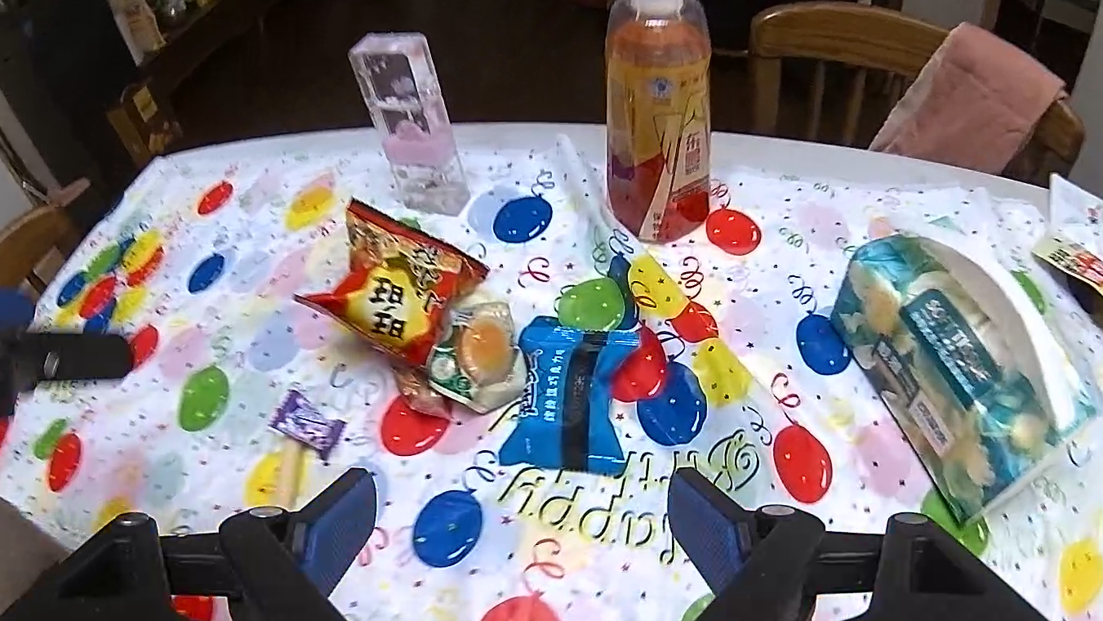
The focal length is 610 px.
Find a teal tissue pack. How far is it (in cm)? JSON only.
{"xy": [944, 332], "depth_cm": 25.8}
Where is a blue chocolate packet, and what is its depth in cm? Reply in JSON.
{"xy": [562, 428], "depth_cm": 32.1}
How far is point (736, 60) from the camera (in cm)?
177.3
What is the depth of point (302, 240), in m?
0.482
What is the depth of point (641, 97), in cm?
33.6
